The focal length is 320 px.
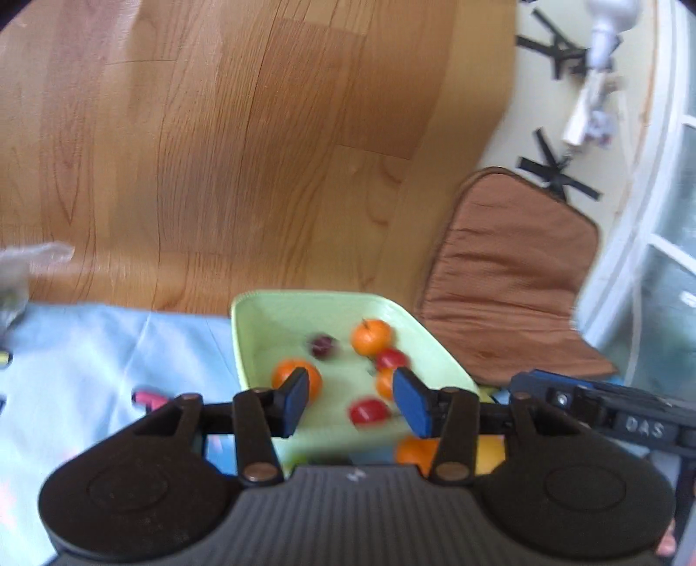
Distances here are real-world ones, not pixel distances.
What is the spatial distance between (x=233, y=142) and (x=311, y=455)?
11.13 inches

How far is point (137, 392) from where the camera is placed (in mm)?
205

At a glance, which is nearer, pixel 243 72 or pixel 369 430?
pixel 369 430

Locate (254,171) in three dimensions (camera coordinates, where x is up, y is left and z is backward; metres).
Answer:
(0.131, 0.104, -0.302)

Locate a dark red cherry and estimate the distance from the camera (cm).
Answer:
[323, 346], 30.5 cm

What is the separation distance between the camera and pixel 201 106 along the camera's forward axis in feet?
0.804

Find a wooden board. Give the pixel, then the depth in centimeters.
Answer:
[218,153], 27.8 centimeters

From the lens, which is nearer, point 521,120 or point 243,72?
point 243,72

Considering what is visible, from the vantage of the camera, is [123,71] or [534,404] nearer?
[534,404]

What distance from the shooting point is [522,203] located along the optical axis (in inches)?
15.47

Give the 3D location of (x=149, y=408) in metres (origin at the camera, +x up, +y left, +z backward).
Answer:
(-0.082, 0.155, -0.198)

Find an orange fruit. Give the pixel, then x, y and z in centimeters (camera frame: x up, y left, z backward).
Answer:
(413, 451), at (-10.4, -3.9, -20.3)

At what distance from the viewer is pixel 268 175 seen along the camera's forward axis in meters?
0.308

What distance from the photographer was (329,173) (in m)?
0.324

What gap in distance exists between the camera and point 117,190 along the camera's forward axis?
0.267m

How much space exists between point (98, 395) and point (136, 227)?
19.6 centimetres

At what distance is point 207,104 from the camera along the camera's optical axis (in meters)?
0.245

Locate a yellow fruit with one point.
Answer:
[490,455]

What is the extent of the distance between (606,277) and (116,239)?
2.729 feet

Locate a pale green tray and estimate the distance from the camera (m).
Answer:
(270, 314), 0.302 m

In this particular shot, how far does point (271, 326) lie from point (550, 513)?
289 millimetres

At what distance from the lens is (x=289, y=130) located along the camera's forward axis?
283 millimetres
